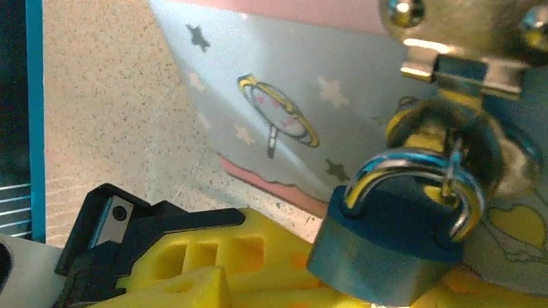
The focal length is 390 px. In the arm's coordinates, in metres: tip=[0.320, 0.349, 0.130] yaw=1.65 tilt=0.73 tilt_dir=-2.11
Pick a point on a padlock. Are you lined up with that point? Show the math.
Padlock: pixel (385, 246)
Spot straight below the gripper: (318, 288)
Error right in the picture ≈ 0.022 m
Error up in the picture ≈ 0.017 m
Picture right, in the arm's axes = (cos(yaw), sin(yaw)) = (cos(1.65), sin(1.65)) = (-0.079, 0.997)
Picture up, in the arm's axes = (-sin(yaw), cos(yaw)) = (-0.997, -0.079)
Move = error right * picture right + error up * picture up = 0.022 * (-0.079, 0.997) + 0.017 * (-0.997, -0.079) = (-0.019, 0.021) m
Goal = tip + move = (0.320, 0.349) + (-0.019, 0.021) = (0.301, 0.370) m
Length of the move = sqrt((-0.019)^2 + 0.021^2) = 0.028 m
Lined up (within 0.02 m)? 0.028 >= 0.02, so no
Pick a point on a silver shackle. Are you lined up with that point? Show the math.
Silver shackle: pixel (436, 169)
Spot straight below the gripper: (318, 288)
Error right in the picture ≈ 0.032 m
Error up in the picture ≈ 0.032 m
Picture right, in the arm's axes = (cos(yaw), sin(yaw)) = (cos(1.65), sin(1.65)) = (-0.079, 0.997)
Picture up, in the arm's axes = (-sin(yaw), cos(yaw)) = (-0.997, -0.079)
Move = error right * picture right + error up * picture up = 0.032 * (-0.079, 0.997) + 0.032 * (-0.997, -0.079) = (-0.034, 0.029) m
Goal = tip + move = (0.320, 0.349) + (-0.034, 0.029) = (0.286, 0.378) m
Length of the move = sqrt((-0.034)^2 + 0.029^2) = 0.045 m
Lined up (within 0.02 m)? 0.045 >= 0.02, so no
